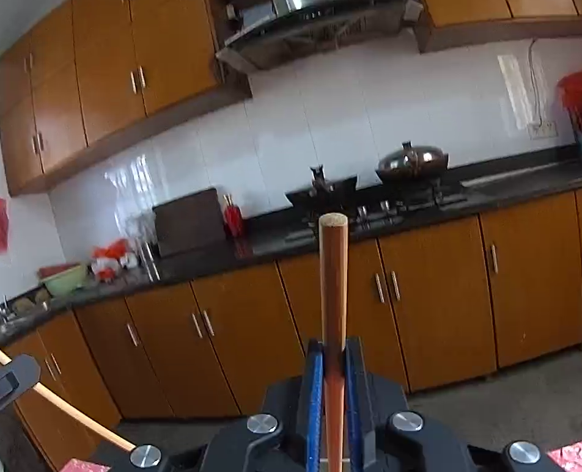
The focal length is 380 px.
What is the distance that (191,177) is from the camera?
2.04 meters

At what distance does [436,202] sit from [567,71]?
3.876 ft

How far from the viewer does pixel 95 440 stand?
1539 millimetres

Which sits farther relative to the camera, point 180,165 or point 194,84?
point 180,165

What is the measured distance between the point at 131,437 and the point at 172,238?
110.8cm

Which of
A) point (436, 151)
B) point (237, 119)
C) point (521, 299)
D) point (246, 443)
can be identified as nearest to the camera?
point (246, 443)

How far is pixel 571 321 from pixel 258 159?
5.498ft

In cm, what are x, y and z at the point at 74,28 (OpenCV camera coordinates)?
(-125.2, -116.7, 163.2)

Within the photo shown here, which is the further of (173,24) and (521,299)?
(173,24)

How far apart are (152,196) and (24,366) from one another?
2.08 m

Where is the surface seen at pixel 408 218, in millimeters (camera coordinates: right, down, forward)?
(419, -64, 1308)

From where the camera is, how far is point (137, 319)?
1.60 m

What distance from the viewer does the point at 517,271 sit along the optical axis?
1.22 meters

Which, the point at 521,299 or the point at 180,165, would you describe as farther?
the point at 180,165

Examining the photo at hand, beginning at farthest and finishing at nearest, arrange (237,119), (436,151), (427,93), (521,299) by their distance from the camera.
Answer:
(237,119) → (427,93) → (436,151) → (521,299)

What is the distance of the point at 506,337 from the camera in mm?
1285

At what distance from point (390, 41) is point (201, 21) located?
0.93 meters

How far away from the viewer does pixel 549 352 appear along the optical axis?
4.111ft

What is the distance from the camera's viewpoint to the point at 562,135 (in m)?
1.55

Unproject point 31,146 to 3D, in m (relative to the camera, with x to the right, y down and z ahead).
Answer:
(-1.569, -0.548, 1.827)

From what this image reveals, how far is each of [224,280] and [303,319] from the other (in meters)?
0.34

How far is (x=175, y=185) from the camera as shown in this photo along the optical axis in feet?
6.78

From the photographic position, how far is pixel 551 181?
3.997 ft
